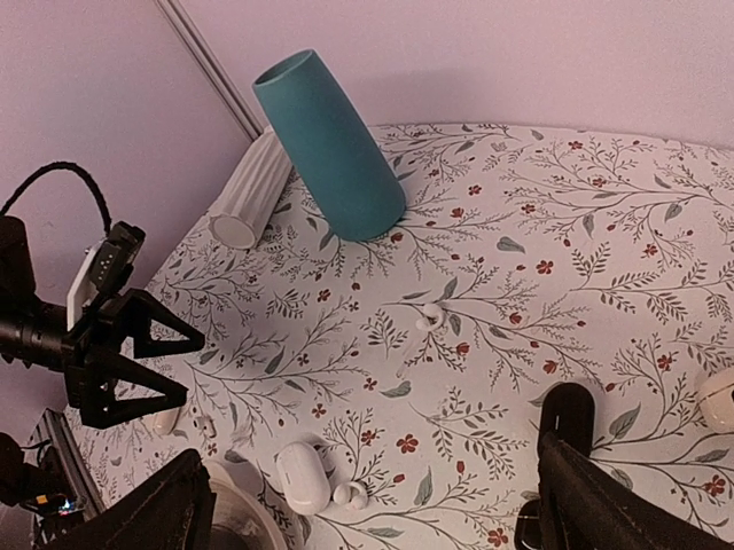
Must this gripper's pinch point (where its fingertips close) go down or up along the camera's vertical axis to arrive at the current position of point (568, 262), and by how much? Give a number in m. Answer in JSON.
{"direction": "up", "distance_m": 0.061}

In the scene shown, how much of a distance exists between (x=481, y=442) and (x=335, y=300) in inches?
8.61

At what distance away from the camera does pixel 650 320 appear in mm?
264

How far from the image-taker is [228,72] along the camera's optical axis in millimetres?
699

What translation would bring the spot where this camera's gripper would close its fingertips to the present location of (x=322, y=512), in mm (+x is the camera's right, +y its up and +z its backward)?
(-39, -145, -186)

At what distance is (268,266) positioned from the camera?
0.509 metres

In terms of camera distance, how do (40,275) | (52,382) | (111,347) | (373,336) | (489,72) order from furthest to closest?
(52,382) → (40,275) → (489,72) → (373,336) → (111,347)

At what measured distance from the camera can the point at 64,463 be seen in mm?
433

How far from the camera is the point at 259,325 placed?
1.467 ft

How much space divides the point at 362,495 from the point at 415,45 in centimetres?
52.7

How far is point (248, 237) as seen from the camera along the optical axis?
1.741 ft

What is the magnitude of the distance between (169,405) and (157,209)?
1.826 ft

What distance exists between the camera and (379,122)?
2.061ft

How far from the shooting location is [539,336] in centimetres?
30.3

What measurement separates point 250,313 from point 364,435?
0.228 metres

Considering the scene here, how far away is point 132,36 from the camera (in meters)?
0.553

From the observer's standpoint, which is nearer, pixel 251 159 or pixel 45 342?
pixel 45 342

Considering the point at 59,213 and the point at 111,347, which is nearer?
the point at 111,347

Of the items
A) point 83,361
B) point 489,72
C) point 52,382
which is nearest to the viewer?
point 83,361

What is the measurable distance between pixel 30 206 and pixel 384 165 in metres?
0.597

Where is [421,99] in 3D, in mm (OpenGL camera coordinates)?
(79, 260, -544)

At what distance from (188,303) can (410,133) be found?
42.3 cm

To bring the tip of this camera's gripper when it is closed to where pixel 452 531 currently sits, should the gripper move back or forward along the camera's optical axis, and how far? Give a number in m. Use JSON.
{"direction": "forward", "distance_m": 0.142}

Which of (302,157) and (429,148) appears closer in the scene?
(302,157)

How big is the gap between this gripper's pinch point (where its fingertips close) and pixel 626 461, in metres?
0.230

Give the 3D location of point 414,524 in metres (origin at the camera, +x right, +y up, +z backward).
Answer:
(0.034, -0.187, -0.248)

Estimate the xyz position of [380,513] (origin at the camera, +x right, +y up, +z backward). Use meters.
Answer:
(0.009, -0.186, -0.263)
